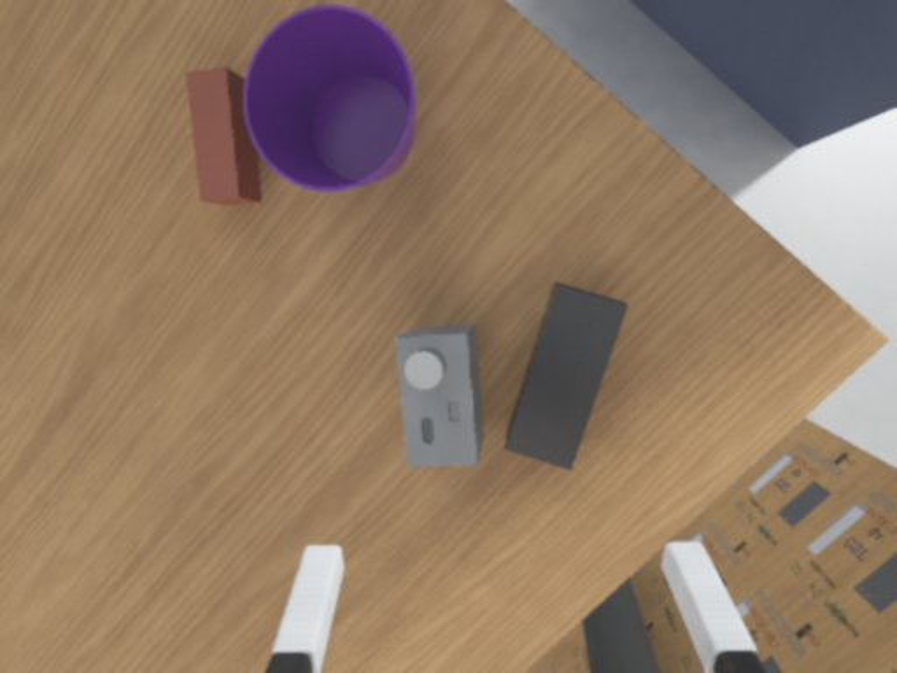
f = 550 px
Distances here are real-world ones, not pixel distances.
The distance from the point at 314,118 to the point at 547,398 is 229 millimeters.
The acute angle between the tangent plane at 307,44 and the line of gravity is 11 degrees.
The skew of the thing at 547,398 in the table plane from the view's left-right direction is 74 degrees.
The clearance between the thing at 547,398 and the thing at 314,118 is 112 millimeters.
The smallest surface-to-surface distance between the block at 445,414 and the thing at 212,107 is 131 millimeters.
